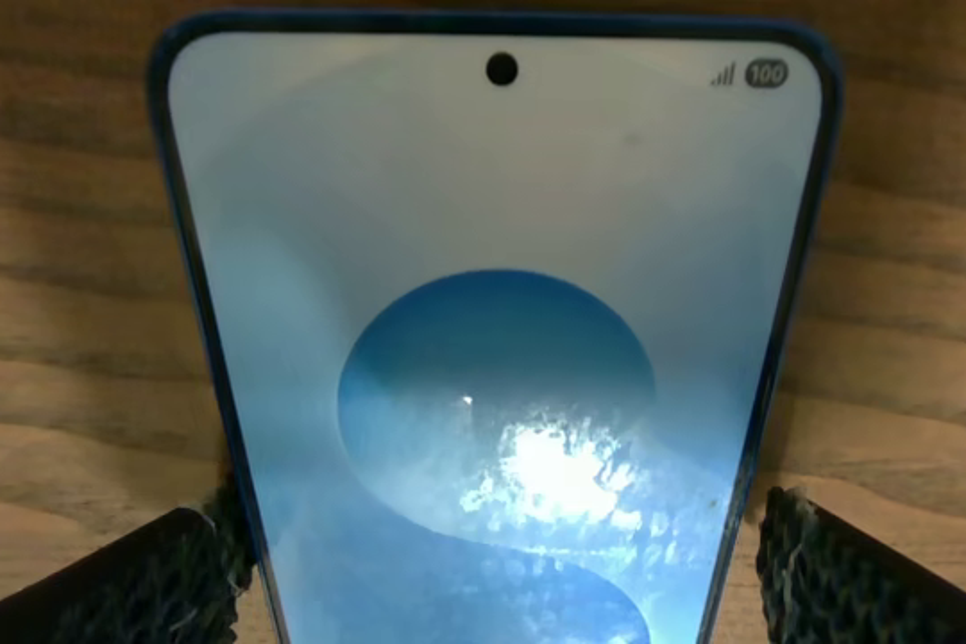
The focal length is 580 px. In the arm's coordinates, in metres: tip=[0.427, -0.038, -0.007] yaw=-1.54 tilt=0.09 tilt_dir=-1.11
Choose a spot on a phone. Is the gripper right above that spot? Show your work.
Phone: pixel (496, 195)
Where the gripper would land: (505, 528)
Gap right in the image ≈ -0.001 m
Gap up in the image ≈ 0.056 m
Image right, in the arm's axes = (cos(yaw), sin(yaw)) = (cos(-1.54), sin(-1.54)) = (0.031, -1.000)
Image up, in the arm's axes = (-sin(yaw), cos(yaw)) = (1.000, 0.031)
Move = gap right * image right + gap up * image up = -0.001 * (0.031, -1.000) + 0.056 * (1.000, 0.031) = (0.056, 0.003) m
New position = tip + move = (0.427, -0.038) + (0.056, 0.003) = (0.483, -0.035) m
Length of the move = sqrt(0.056^2 + 0.003^2) = 0.056 m
Lined up (within 0.02 m)? 0.056 >= 0.02, so no
